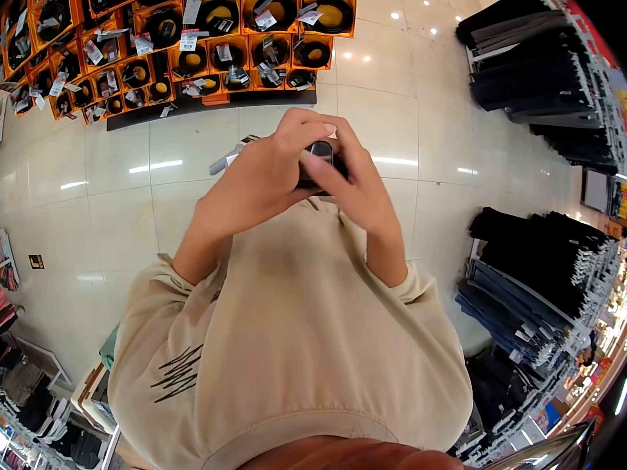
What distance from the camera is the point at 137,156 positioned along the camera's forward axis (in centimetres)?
123.2

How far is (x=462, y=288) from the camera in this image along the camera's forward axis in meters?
1.694

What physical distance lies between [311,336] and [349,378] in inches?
2.35

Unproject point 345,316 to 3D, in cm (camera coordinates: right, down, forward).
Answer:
(3.8, 9.4, 27.0)

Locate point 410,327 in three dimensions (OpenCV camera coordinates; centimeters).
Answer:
(13.0, 11.9, 28.3)

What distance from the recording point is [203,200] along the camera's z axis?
9.15 inches

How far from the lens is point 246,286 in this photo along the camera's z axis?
283mm

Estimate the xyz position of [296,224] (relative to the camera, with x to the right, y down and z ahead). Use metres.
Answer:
(-0.032, -0.019, 0.442)

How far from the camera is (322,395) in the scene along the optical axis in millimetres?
171

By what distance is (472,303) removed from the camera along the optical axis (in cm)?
153.0

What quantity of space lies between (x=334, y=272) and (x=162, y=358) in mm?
261

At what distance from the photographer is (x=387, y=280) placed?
0.342m

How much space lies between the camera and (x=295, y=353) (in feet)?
0.666

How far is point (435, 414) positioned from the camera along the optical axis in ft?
0.576

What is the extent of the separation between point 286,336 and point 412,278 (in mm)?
256
